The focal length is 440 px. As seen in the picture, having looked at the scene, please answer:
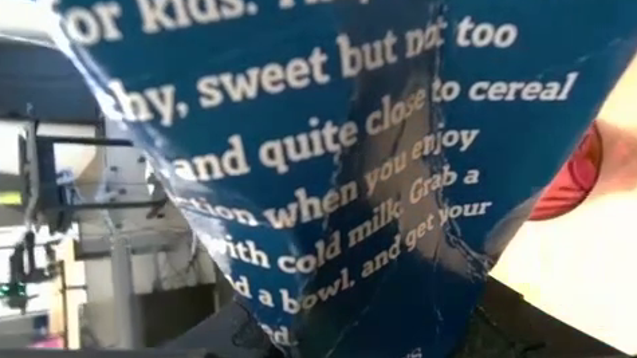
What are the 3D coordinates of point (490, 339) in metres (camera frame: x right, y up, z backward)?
(0.026, -0.024, -0.065)

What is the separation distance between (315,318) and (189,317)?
2707 mm

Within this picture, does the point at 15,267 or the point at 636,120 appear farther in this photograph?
the point at 15,267

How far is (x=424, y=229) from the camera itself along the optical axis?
0.210ft

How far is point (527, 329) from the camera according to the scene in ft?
0.209

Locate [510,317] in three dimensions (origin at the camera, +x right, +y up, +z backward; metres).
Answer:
(0.030, -0.022, -0.067)

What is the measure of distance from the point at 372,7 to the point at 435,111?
1.7 centimetres

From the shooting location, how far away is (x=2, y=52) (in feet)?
9.542

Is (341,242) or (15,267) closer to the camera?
(341,242)

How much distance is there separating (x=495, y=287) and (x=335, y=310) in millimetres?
35

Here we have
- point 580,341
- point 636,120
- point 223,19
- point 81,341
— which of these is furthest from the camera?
point 81,341

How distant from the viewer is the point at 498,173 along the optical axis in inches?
2.43

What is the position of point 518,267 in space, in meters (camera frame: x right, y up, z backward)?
(0.216, -0.096, -0.466)

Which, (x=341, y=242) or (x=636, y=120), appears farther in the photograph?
(x=636, y=120)

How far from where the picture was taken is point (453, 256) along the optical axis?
0.227 feet

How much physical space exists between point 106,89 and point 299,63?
1.9 cm

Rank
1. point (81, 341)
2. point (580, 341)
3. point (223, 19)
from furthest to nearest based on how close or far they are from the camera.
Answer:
1. point (81, 341)
2. point (580, 341)
3. point (223, 19)

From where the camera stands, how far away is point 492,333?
6.5 centimetres

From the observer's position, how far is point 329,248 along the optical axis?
0.055m

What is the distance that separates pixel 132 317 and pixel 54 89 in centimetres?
173.5

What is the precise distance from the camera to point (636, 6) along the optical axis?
0.153 feet

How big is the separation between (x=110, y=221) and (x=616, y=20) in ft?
12.546

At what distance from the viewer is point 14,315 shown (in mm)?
3110
